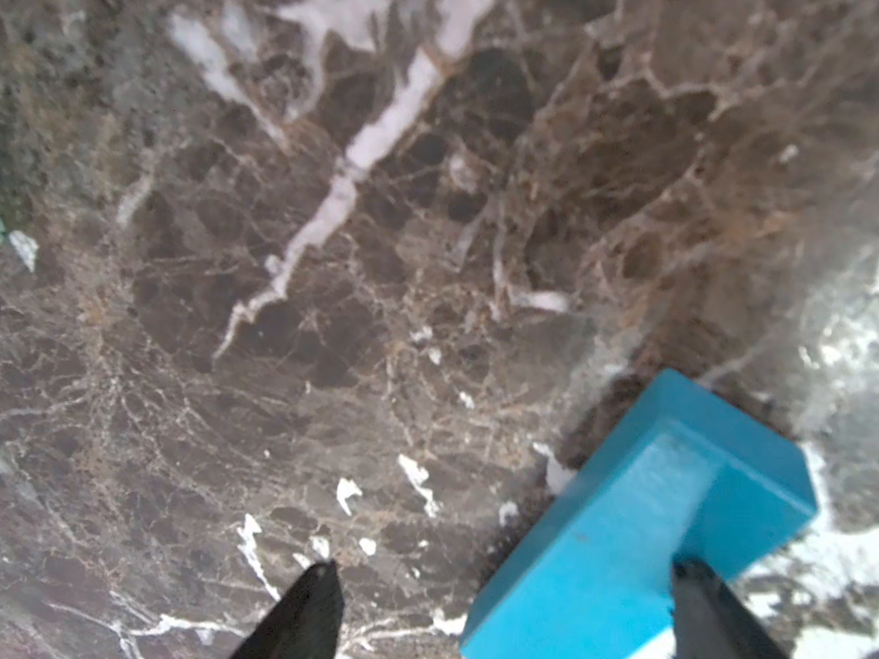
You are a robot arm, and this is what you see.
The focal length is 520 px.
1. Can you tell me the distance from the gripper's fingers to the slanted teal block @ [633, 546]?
roughly 0.025 metres
